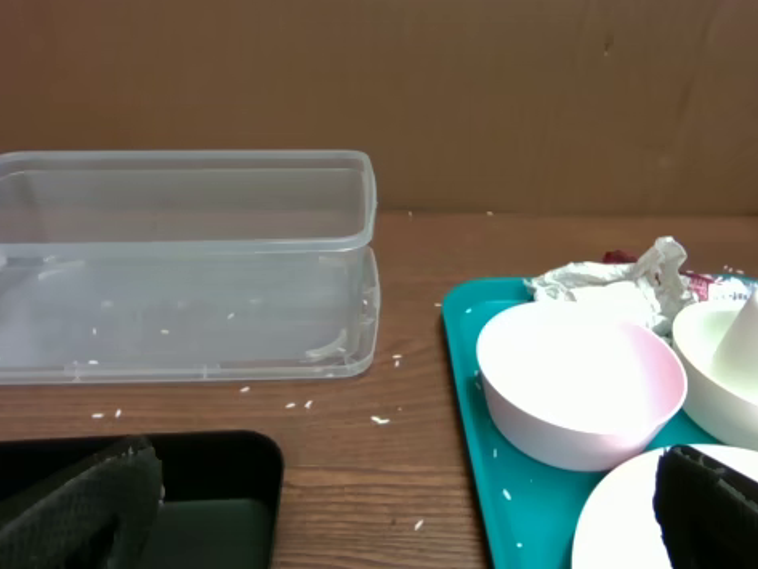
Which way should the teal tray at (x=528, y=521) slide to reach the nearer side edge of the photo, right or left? right
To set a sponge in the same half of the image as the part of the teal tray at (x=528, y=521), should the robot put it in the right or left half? right
